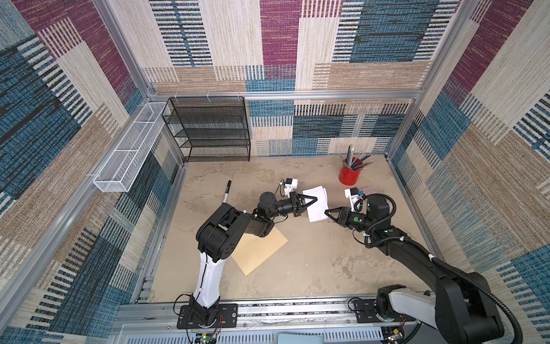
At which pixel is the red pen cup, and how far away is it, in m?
(348, 176), 1.066 m
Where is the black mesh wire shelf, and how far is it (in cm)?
(203, 126), 110.9 cm
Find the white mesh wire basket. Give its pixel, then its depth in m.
(119, 171), 0.715 m
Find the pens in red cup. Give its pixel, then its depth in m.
(354, 162), 1.068 m
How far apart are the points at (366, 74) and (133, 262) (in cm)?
121.0
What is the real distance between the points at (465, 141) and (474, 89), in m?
0.17
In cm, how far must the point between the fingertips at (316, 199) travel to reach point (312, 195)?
2.2
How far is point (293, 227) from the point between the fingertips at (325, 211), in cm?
18.8
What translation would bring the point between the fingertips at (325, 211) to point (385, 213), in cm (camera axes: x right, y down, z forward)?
14.2, -2.2, -17.6
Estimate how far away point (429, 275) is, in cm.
48.6
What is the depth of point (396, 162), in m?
1.20
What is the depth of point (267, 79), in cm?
91.8
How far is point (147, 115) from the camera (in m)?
0.90
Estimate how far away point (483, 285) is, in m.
0.43
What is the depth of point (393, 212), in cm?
66.6
